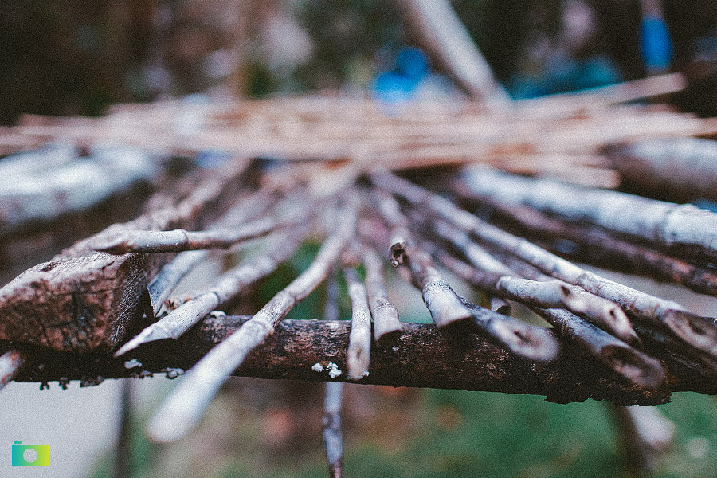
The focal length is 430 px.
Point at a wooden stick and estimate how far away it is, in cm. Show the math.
Position in the image: (389, 364)
Edges: (40, 354), (714, 378)
Size in pixels = √((714 − 40)² + (378 − 354)²) = 674 px
True size ≈ 50.0 cm
Distance = focal length × true size / size in pixels = 430 × 50.0 / 674 = 31.9 cm
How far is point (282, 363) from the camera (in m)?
0.329
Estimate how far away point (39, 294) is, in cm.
28.3
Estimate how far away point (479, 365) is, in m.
0.316
